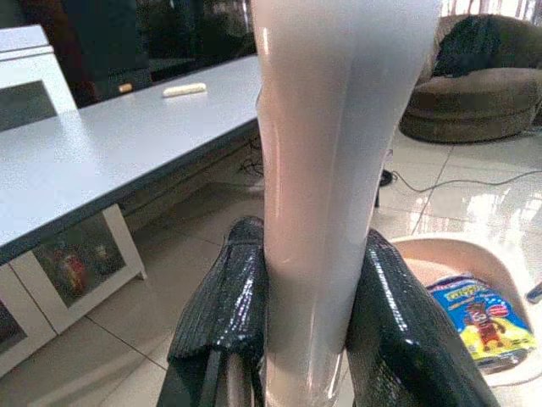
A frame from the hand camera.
point column 52, row 259 depth (from camera)	1058 millimeters
point column 6, row 206 depth (from camera)	453 millimeters
point column 329, row 372 depth (from camera)	89 millimeters
point column 108, row 105 depth (from camera)	990 millimeters
